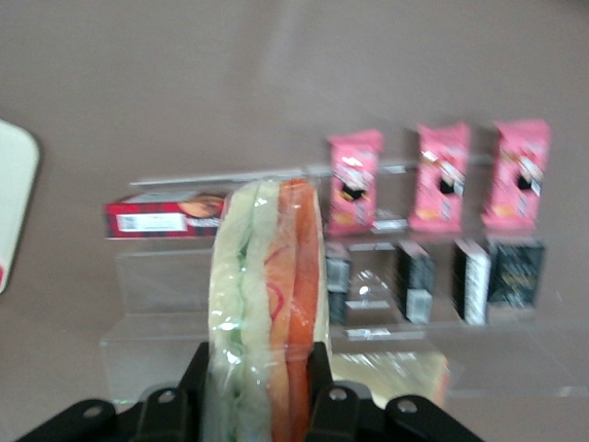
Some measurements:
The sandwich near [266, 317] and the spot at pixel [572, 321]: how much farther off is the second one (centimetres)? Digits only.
41.2
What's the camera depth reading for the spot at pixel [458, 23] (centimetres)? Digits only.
48.7
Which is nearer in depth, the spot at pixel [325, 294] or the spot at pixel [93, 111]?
spot at pixel [325, 294]
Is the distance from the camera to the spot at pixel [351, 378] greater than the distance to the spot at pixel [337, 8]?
No.
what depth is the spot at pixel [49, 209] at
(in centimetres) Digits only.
56.0
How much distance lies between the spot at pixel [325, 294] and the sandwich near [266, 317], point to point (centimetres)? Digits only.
3.0
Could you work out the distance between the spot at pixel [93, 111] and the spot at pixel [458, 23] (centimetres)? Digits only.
48.6
